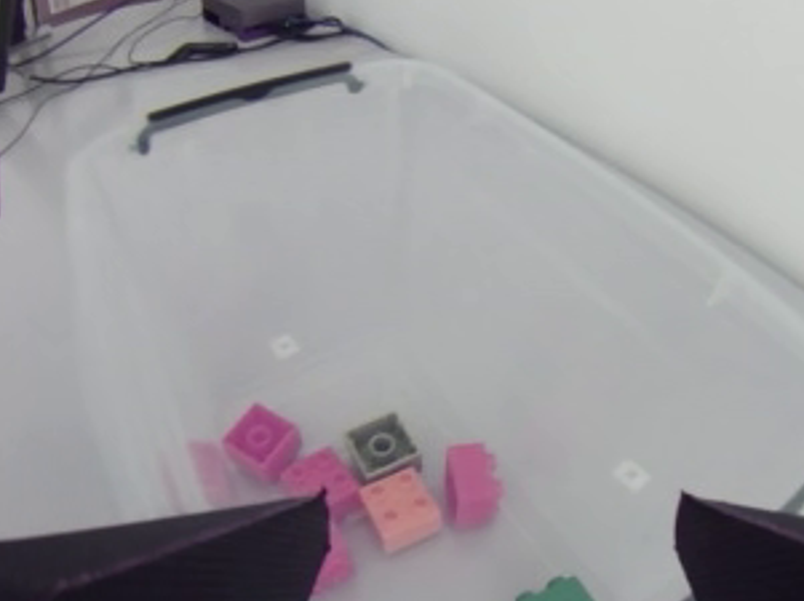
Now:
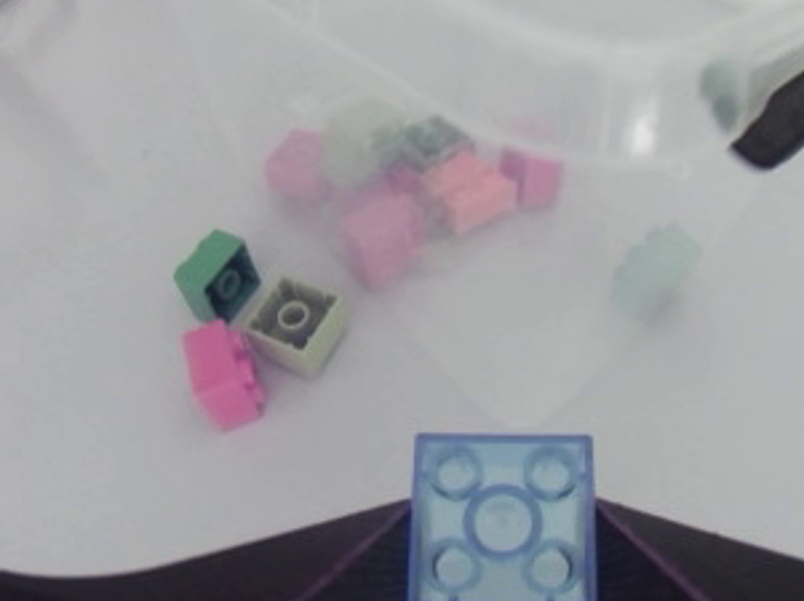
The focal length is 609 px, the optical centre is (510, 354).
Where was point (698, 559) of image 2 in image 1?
on the gripper
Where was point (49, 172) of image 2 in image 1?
[47, 354]
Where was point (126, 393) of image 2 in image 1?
out of view
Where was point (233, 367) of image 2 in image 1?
out of view
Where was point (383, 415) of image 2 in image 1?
out of view
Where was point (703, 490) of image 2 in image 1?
out of view
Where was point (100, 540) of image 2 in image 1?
out of view
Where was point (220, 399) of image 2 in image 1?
out of view
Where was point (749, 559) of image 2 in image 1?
on the gripper
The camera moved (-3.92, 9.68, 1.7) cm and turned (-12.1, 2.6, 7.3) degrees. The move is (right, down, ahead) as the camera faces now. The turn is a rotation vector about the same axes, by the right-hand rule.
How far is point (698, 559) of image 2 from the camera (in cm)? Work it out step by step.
Same point in image 1: it moves with the camera, so can't triangulate
Depth ≈ 6.6 cm
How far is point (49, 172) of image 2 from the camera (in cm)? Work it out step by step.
Same point in image 1: (47, 354)
Lens distortion: too large to triangulate
Depth ≈ 31.4 cm
